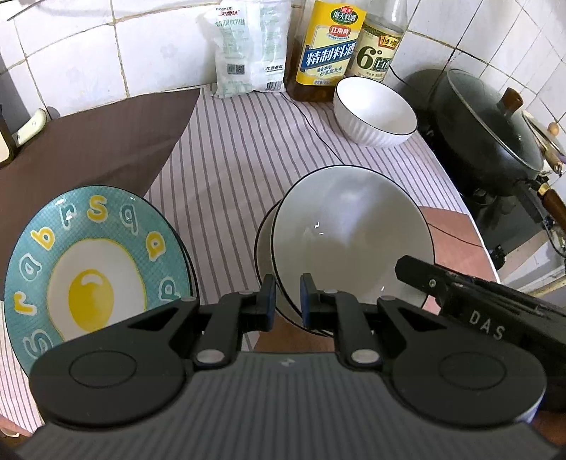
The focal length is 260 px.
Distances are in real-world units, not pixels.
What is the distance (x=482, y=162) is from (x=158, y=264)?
1.483 ft

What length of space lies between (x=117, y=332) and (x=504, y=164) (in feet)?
1.53

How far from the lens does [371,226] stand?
0.20 meters

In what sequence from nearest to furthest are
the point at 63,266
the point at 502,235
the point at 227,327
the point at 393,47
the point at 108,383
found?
1. the point at 108,383
2. the point at 227,327
3. the point at 63,266
4. the point at 393,47
5. the point at 502,235

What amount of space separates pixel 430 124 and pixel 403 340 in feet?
1.53

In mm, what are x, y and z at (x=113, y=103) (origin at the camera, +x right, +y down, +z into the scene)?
(-263, -177, 315)

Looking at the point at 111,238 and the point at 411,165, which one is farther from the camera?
the point at 411,165

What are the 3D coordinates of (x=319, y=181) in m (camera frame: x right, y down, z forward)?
(0.024, -0.027, 0.185)

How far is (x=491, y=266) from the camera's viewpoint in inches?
11.72

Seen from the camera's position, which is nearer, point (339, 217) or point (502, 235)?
point (339, 217)

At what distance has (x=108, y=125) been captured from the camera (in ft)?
0.96

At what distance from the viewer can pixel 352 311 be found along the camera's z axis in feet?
0.28

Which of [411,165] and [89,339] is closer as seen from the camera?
[89,339]

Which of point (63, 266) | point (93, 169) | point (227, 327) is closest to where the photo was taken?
point (227, 327)

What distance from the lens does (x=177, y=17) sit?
0.25m

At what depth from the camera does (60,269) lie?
180 mm

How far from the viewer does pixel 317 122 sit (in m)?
0.35

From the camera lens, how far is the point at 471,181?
37.3 cm

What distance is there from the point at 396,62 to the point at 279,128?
0.30m

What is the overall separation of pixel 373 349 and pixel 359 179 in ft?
0.49

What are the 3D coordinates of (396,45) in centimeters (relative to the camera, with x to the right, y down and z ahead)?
(16.3, -25.6, 30.5)

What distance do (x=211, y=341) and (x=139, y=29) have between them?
1.242 feet

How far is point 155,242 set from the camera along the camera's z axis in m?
0.20
